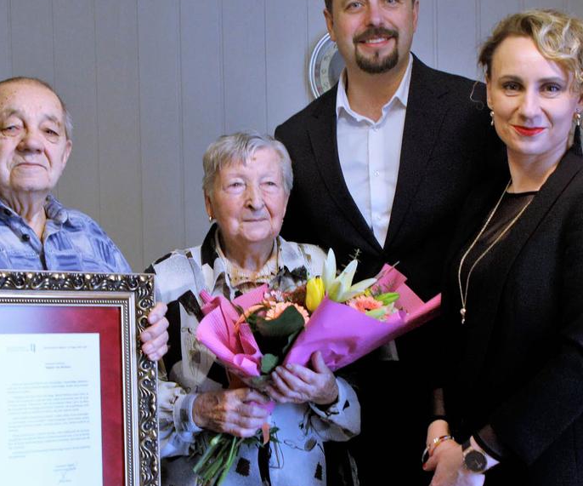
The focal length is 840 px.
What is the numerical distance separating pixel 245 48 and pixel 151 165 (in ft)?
2.59

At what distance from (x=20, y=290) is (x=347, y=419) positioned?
33.4 inches

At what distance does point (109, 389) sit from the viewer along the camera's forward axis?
1589mm

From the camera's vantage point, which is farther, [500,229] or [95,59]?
[95,59]

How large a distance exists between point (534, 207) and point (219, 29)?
9.74 feet

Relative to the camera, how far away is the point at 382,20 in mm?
2525

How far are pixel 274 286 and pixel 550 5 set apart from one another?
3.29m

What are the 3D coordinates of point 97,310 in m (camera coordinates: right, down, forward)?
(-0.37, 0.13, 1.59)

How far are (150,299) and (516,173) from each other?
34.6 inches

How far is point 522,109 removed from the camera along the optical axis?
1814mm

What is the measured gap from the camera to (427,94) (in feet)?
8.19

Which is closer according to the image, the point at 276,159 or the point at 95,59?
the point at 276,159

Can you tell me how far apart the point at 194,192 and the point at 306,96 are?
79 centimetres

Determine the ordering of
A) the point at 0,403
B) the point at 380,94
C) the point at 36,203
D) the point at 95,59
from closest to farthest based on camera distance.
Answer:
1. the point at 0,403
2. the point at 36,203
3. the point at 380,94
4. the point at 95,59

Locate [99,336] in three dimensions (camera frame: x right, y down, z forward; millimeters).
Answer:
(-368, 179, 1585)

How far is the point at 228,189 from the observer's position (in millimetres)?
2110

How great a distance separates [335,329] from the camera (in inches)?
68.5

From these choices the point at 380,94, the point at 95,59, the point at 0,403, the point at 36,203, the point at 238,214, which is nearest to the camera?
the point at 0,403

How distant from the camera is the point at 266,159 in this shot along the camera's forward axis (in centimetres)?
215

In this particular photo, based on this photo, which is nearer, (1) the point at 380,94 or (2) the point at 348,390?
(2) the point at 348,390

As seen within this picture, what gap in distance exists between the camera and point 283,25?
4.49 m

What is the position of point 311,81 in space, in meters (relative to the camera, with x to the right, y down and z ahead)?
(0.11, -0.86, 4.49)

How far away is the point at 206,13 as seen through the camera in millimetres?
4431
